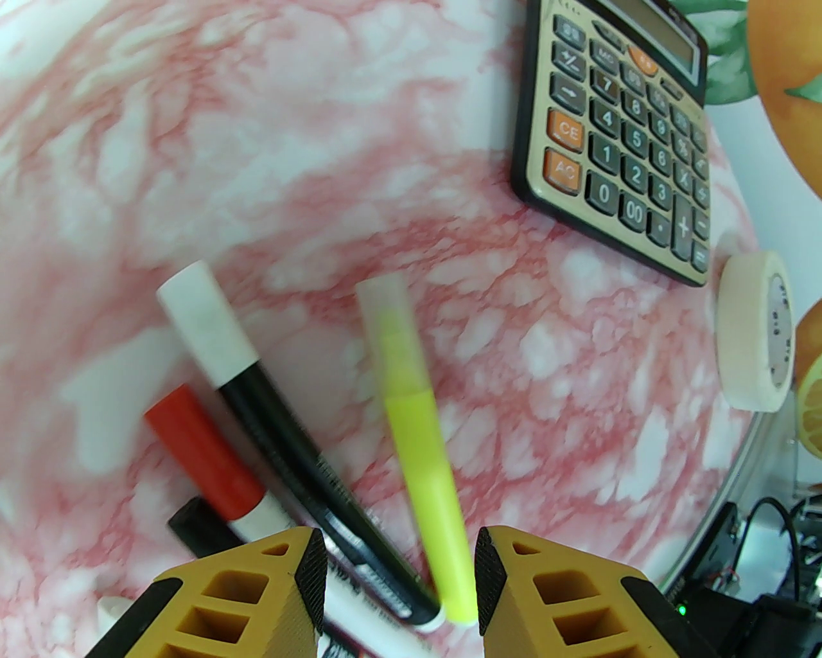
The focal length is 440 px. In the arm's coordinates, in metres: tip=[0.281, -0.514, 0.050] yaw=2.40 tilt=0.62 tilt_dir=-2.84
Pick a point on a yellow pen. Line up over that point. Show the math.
Yellow pen: pixel (417, 450)
Where the gripper would land: (343, 496)
Error right in the image ≈ 0.024 m
Error up in the image ≈ 0.012 m
Image right, in the arm's axes = (cos(yaw), sin(yaw)) = (cos(2.40), sin(2.40)) = (-0.737, 0.675)
Image up, in the arm's axes = (-sin(yaw), cos(yaw)) = (-0.675, -0.737)
Move = error right * image right + error up * image up = 0.024 * (-0.737, 0.675) + 0.012 * (-0.675, -0.737) = (-0.026, 0.007) m
Goal = tip + move = (0.281, -0.514) + (-0.026, 0.007) = (0.255, -0.507) m
Distance to move = sqrt((-0.026)^2 + 0.007^2) = 0.027 m
Already lined up (within 0.02 m)? 0.027 >= 0.02, so no
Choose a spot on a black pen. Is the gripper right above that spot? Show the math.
Black pen: pixel (302, 450)
Where the gripper would land: (343, 496)
Error right in the image ≈ -0.011 m
Error up in the image ≈ 0.015 m
Image right, in the arm's axes = (cos(yaw), sin(yaw)) = (cos(2.40), sin(2.40)) = (-0.737, 0.675)
Image up, in the arm's axes = (-sin(yaw), cos(yaw)) = (-0.675, -0.737)
Move = error right * image right + error up * image up = -0.011 * (-0.737, 0.675) + 0.015 * (-0.675, -0.737) = (-0.002, -0.018) m
Goal = tip + move = (0.281, -0.514) + (-0.002, -0.018) = (0.279, -0.532) m
Distance to move = sqrt((-0.002)^2 + (-0.018)^2) = 0.018 m
Lined up (within 0.02 m)? 0.018 < 0.02, so yes
